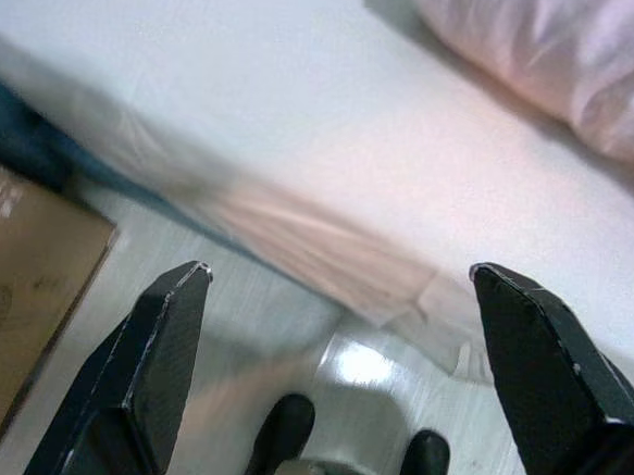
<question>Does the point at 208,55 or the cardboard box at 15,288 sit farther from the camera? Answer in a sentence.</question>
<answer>The cardboard box at 15,288 is more distant.</answer>
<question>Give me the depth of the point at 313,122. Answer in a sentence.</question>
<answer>The camera is 29.6 cm from the point at 313,122.</answer>
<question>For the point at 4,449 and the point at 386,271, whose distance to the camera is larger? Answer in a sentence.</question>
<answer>The point at 4,449 is more distant.</answer>
